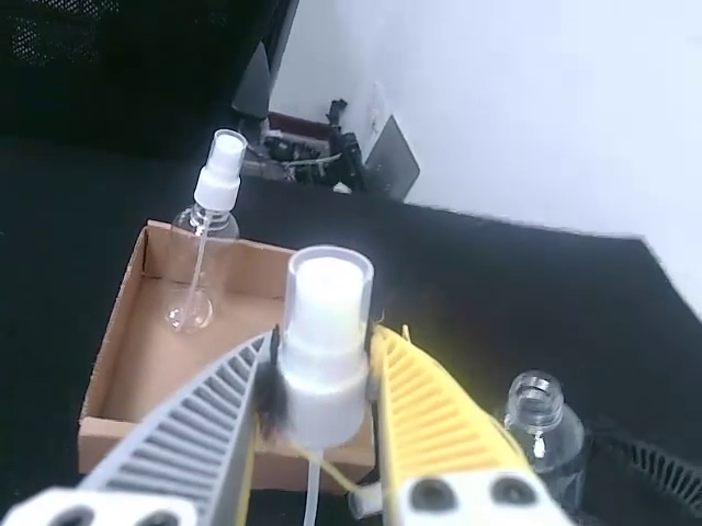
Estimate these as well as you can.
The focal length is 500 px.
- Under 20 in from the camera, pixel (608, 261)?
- no
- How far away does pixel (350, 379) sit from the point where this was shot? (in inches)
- 4.7 in
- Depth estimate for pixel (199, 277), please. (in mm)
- 333 mm
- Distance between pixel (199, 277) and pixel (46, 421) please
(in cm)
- 11.8 cm
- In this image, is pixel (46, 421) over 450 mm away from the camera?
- no
